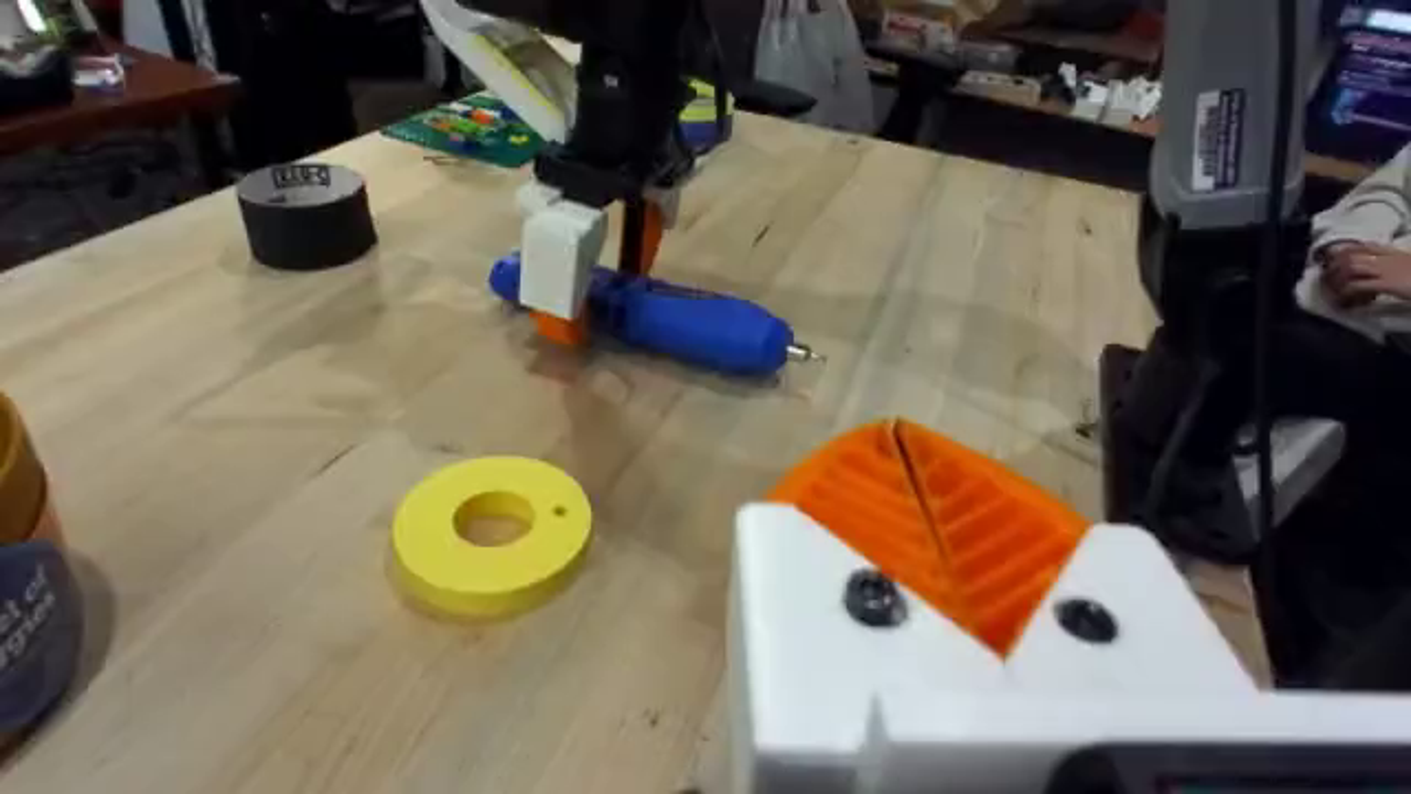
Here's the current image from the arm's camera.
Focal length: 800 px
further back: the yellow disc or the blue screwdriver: blue screwdriver
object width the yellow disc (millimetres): 85
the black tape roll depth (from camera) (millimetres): 546
